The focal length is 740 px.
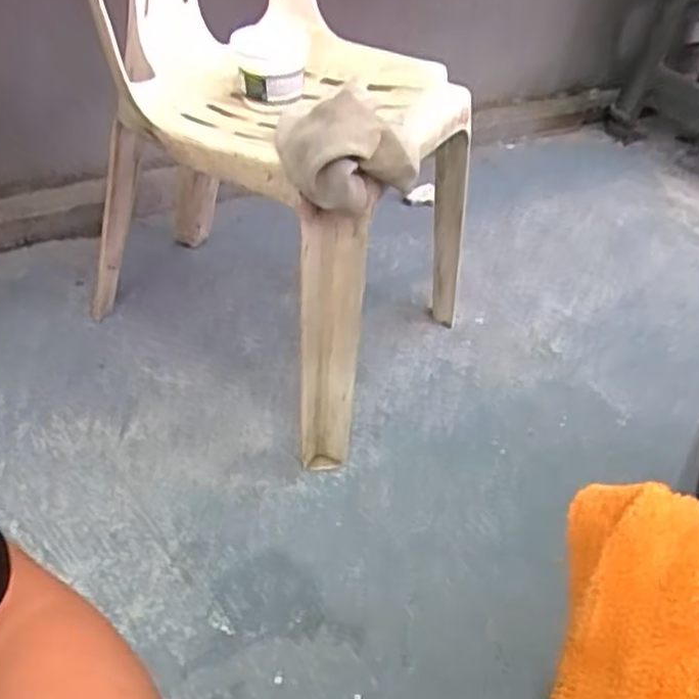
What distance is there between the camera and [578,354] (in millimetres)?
1223

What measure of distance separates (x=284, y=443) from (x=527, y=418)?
1.187 feet

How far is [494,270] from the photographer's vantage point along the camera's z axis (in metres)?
1.32

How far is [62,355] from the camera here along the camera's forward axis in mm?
1124

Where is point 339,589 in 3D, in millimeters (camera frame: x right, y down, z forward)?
(-11, 278, 840)

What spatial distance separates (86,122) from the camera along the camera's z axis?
1.32m

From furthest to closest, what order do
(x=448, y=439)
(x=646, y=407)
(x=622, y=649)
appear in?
(x=646, y=407) > (x=448, y=439) > (x=622, y=649)

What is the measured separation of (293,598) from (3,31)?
1.07 m

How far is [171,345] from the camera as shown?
115.1 centimetres

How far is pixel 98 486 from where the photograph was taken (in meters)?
0.92

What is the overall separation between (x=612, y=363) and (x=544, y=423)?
0.741 ft

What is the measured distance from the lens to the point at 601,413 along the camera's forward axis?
42.96 inches

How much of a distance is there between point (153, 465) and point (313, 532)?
23.3 centimetres

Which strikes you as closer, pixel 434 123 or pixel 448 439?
pixel 434 123

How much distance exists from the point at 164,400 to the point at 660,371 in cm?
79.3

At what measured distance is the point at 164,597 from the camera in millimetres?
825

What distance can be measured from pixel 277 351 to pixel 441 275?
0.28 meters

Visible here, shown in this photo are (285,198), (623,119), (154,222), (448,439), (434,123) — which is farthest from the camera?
(623,119)

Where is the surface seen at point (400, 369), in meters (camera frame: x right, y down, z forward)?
(0.078, 0.032, 1.138)

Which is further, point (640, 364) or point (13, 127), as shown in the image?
point (13, 127)

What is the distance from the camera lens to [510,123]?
1754 millimetres

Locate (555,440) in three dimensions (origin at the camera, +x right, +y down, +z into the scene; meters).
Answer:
(0.296, 0.133, 1.054)

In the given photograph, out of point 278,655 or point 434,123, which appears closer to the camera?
point 278,655
